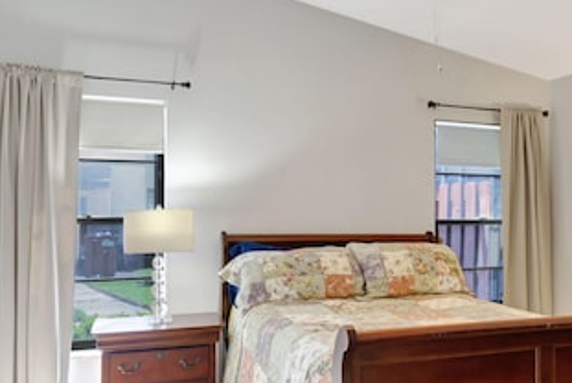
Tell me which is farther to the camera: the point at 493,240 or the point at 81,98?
the point at 493,240

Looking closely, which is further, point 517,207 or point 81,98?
point 517,207

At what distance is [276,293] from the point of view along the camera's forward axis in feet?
11.1

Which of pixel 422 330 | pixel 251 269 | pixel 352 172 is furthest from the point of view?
pixel 352 172

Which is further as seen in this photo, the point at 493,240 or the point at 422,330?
the point at 493,240

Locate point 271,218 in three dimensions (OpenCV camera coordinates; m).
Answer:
(-0.09, 0.18, 4.02)

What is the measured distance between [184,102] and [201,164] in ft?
1.38

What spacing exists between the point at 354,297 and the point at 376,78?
168cm

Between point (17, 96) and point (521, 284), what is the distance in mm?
3718

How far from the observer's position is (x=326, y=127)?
13.7 feet

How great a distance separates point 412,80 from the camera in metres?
4.38

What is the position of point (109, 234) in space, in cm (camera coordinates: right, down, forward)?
(-112, 28, 387)

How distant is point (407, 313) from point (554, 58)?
241cm

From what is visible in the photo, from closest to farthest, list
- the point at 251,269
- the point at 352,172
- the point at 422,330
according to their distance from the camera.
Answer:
1. the point at 422,330
2. the point at 251,269
3. the point at 352,172

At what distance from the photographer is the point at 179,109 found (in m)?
3.86

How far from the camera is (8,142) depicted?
11.5 ft

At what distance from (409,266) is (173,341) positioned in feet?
4.97

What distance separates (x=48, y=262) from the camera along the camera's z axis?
3.52 m

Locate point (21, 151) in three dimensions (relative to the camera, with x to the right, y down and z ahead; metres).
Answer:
(-1.51, -0.23, 3.50)

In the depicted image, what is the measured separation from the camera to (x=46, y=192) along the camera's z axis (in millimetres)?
3545

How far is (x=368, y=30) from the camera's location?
14.1 feet

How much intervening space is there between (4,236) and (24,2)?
141 centimetres

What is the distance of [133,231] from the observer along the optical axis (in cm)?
334
